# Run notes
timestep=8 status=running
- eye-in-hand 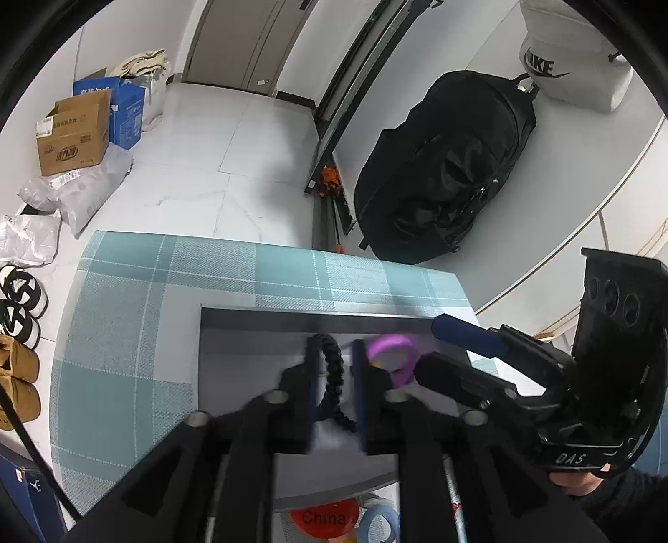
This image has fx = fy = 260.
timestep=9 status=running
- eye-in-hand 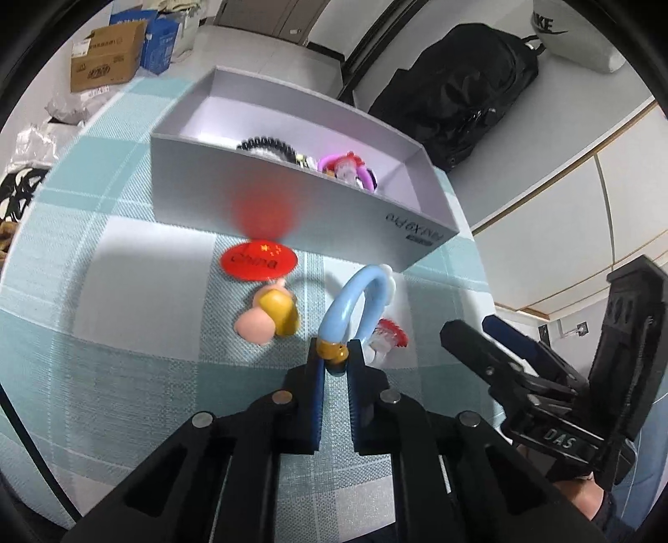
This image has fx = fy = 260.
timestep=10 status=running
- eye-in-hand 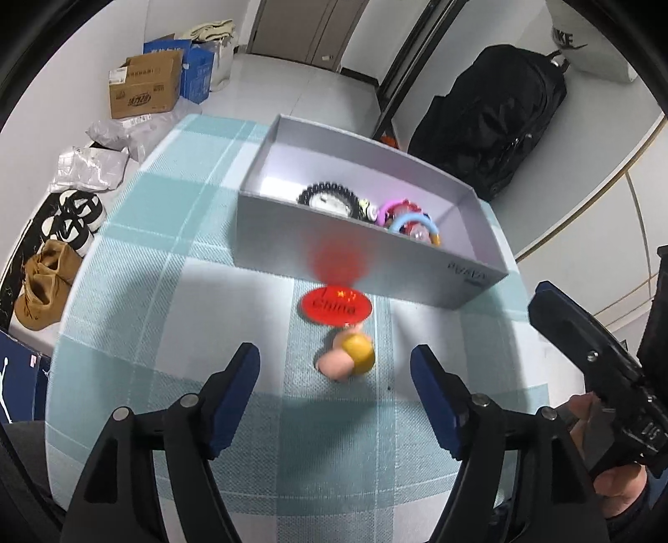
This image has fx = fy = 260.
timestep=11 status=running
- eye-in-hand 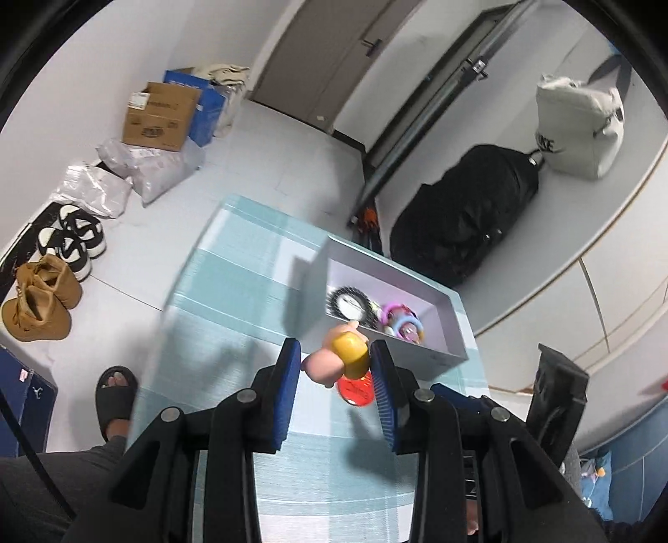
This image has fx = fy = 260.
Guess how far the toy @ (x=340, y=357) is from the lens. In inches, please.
I'd say 4.4 in.
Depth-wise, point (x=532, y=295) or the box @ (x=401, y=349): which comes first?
Looks like the box @ (x=401, y=349).
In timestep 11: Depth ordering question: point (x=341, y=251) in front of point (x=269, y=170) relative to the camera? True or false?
True.
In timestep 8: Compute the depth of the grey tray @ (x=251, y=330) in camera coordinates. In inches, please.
Depth: 5.6 in.
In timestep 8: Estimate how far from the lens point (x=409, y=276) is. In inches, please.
11.8 in.
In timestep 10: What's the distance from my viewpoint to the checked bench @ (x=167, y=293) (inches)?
I'd say 5.2 in.
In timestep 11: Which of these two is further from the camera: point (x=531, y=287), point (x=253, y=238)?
point (x=531, y=287)
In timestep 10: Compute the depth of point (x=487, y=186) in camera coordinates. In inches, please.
That's 16.3 in.
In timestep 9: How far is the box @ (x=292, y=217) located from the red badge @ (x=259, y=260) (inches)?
They're about 1.1 in apart.
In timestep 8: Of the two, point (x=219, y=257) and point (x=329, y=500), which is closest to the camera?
Point (x=329, y=500) sits closer.
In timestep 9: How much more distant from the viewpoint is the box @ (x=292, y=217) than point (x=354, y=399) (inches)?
The box @ (x=292, y=217) is 2.2 in farther back.
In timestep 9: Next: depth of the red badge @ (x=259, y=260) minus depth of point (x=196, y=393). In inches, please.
1.0 in.
